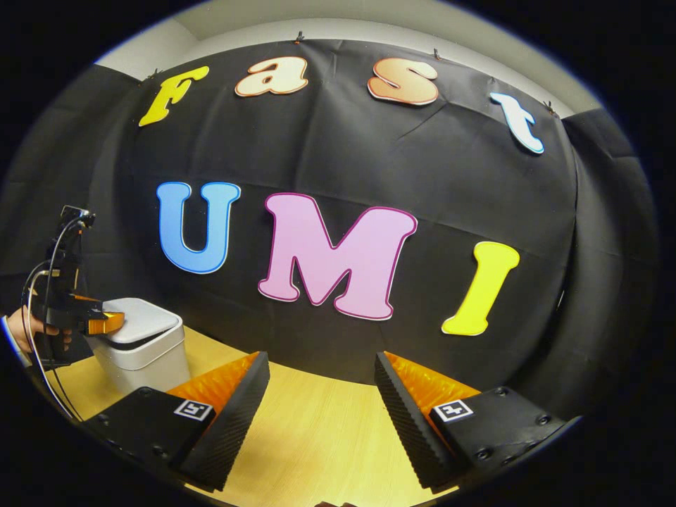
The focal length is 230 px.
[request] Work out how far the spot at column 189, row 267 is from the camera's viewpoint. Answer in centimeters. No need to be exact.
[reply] It's roughly 59 cm from the lens.
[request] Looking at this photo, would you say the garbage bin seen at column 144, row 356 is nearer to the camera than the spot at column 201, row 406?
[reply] no
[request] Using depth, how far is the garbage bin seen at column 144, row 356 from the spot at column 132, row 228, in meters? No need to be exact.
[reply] Roughly 0.66 m in a straight line.
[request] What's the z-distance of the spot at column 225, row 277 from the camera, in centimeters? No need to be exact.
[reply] 59 cm or so.
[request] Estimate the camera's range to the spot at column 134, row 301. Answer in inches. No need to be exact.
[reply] Estimated at 15 in.
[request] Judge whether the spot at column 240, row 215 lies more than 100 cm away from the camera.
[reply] no
